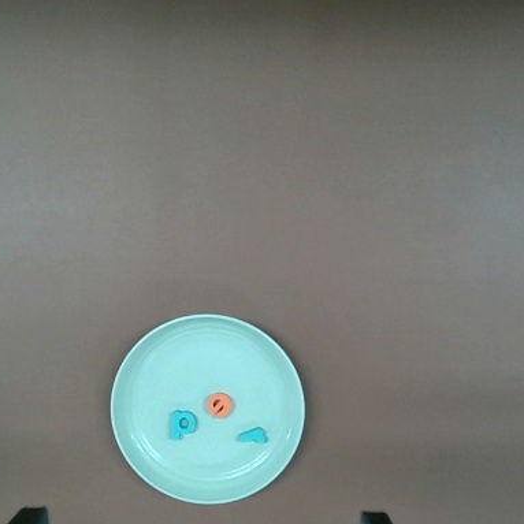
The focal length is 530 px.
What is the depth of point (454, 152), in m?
0.529
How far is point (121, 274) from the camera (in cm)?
55.4
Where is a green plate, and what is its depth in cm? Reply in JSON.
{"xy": [215, 459], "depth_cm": 56.4}
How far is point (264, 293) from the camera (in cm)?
55.1
